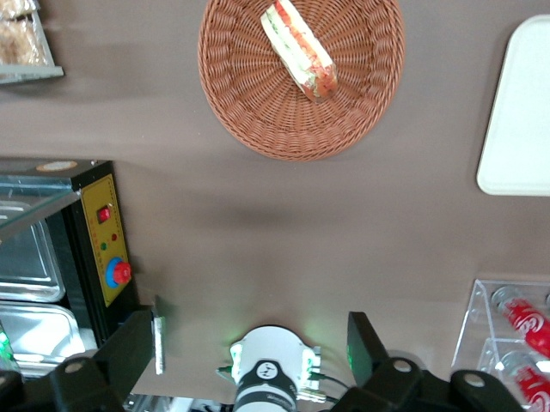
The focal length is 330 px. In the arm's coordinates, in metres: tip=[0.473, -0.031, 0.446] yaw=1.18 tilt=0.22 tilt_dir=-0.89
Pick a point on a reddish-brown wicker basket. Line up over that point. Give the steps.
Reddish-brown wicker basket: pixel (259, 112)
Spot straight below the gripper: (294, 155)
Offset right in the image ≈ -0.062 m
Offset up in the image ≈ 0.063 m
Image right, in the arm's axes = (cos(yaw), sin(yaw)) = (cos(1.18), sin(1.18)) = (0.381, 0.925)
Image up, in the arm's axes = (-sin(yaw), cos(yaw)) = (-0.925, 0.381)
Move = offset right × image right + offset up × image up = -0.062 × (0.381, 0.925) + 0.063 × (-0.925, 0.381) = (-0.082, -0.033) m
New position = tip + move = (0.473, -0.031) + (-0.082, -0.033) = (0.391, -0.064) m
Distance to move = √((-0.082)² + (-0.033)²) = 0.088 m
Lined up already (within 0.02 m)? 0.088 ≥ 0.02, so no
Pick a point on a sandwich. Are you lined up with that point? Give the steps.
Sandwich: pixel (300, 47)
Spot straight below the gripper: (294, 155)
Offset right in the image ≈ 0.007 m
Offset up in the image ≈ 0.153 m
Image right, in the arm's axes = (cos(yaw), sin(yaw)) = (cos(1.18), sin(1.18)) = (0.381, 0.925)
Image up, in the arm's axes = (-sin(yaw), cos(yaw)) = (-0.925, 0.381)
Move = offset right × image right + offset up × image up = 0.007 × (0.381, 0.925) + 0.153 × (-0.925, 0.381) = (-0.139, 0.065) m
New position = tip + move = (0.473, -0.031) + (-0.139, 0.065) = (0.334, 0.034) m
Distance to move = √((-0.139)² + 0.065²) = 0.153 m
Lined up (within 0.02 m)? 0.153 ≥ 0.02, so no
